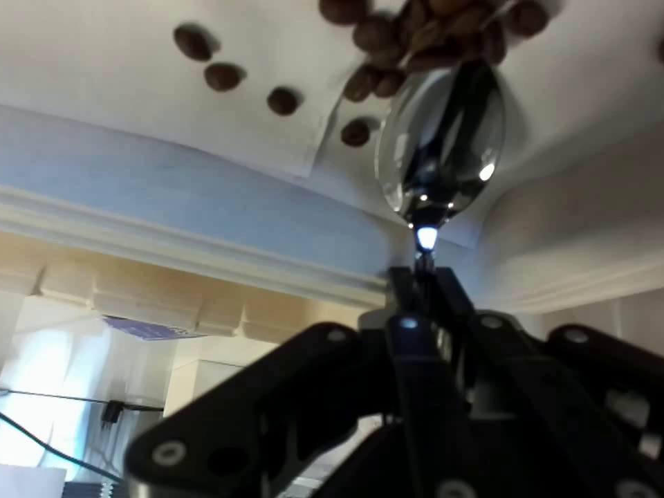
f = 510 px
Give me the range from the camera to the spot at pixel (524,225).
16.4 cm
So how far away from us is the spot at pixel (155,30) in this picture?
12.3 cm
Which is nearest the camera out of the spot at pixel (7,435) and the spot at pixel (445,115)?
The spot at pixel (445,115)
